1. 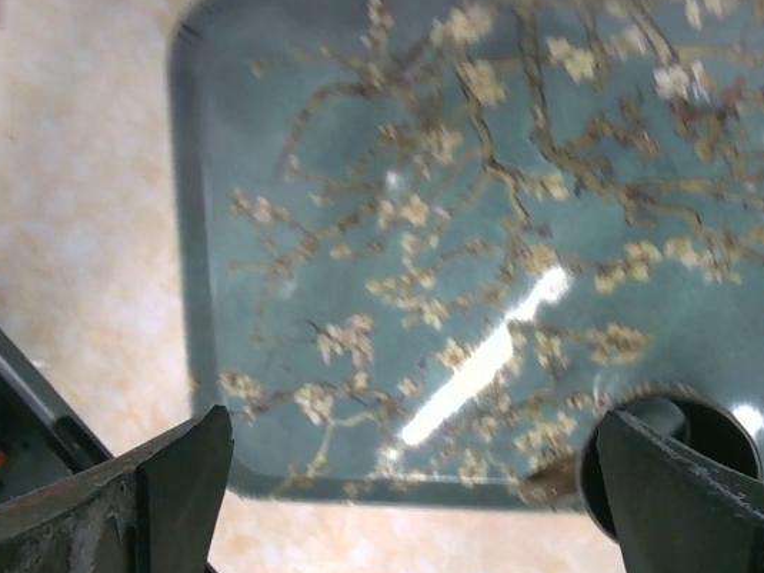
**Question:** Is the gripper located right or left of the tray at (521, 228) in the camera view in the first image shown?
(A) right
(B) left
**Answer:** B

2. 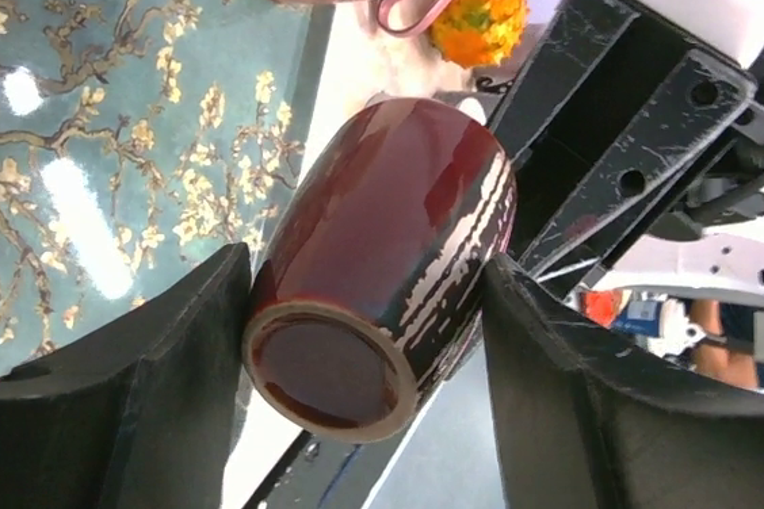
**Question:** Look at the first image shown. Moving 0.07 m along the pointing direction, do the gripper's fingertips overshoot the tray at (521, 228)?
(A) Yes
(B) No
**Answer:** B

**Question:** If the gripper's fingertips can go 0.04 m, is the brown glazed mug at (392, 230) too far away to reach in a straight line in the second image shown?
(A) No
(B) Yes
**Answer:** A

